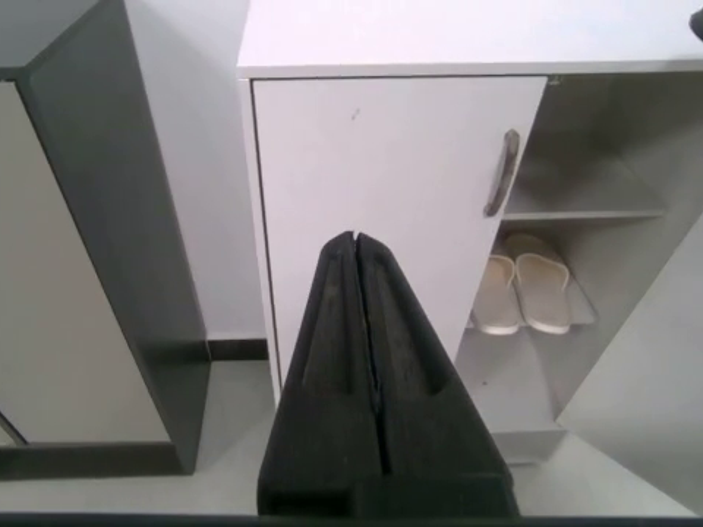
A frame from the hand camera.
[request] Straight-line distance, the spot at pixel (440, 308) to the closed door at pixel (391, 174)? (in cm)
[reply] approximately 23.2 centimeters
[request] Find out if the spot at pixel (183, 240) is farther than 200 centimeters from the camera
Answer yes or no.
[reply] no
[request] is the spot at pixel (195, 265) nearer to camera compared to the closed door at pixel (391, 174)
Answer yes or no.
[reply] no
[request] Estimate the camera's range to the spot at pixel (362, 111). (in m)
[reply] approximately 0.462 meters
